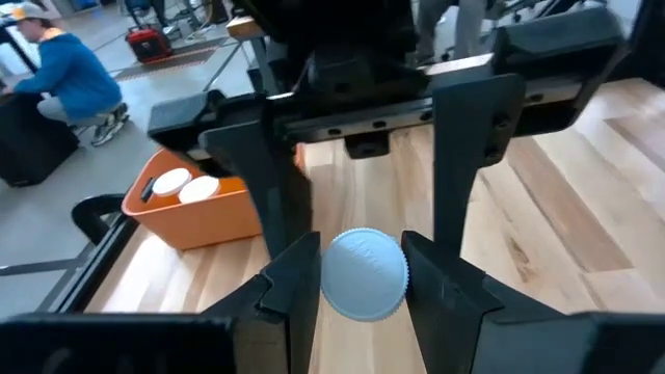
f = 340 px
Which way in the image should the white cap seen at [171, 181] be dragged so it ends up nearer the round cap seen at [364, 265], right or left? Right.
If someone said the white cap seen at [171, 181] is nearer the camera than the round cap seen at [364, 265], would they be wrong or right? Wrong.
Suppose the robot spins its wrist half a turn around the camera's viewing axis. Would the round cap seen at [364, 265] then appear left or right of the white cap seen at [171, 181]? Left.
